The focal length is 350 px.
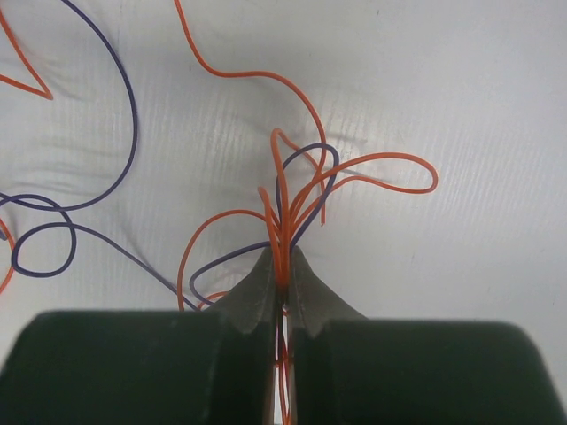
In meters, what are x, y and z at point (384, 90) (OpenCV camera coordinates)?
(0.048, -0.061, 0.165)

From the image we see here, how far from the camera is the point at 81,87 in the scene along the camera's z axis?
15.9cm

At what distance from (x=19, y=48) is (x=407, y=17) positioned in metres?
0.177

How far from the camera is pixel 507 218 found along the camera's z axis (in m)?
0.183

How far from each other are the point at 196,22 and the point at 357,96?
0.267 ft

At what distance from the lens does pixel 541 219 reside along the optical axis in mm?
184

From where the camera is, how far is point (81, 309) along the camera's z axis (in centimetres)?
18.6

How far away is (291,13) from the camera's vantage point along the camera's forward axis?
156 millimetres

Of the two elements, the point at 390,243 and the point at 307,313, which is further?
the point at 390,243

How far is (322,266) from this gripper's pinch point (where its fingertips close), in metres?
0.043

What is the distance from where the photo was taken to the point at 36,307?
18.5 centimetres

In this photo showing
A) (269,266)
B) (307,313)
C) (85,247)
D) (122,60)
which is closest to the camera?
(307,313)

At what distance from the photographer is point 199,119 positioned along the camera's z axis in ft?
0.541

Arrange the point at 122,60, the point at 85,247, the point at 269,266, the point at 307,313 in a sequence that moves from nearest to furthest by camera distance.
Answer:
the point at 307,313 < the point at 269,266 < the point at 122,60 < the point at 85,247

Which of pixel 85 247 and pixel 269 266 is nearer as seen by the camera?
pixel 269 266

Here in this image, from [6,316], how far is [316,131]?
0.192m

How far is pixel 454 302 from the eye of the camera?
194 mm

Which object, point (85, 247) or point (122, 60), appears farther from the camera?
point (85, 247)

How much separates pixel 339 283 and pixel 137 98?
0.452 ft

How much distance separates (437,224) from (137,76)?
0.166m

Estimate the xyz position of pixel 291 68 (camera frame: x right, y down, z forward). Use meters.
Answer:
(0.003, -0.070, 0.161)

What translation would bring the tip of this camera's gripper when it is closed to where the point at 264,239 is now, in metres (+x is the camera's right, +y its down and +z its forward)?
(-0.009, -0.006, 0.031)

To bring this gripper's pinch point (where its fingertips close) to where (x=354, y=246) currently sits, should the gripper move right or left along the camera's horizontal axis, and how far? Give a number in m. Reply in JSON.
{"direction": "right", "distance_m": 0.039}

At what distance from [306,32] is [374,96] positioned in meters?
0.044

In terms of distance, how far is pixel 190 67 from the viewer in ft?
0.523

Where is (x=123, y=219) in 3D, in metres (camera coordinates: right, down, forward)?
(-0.082, 0.001, 0.175)

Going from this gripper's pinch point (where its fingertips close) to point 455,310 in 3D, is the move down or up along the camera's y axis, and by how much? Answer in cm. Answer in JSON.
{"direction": "down", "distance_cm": 3.5}
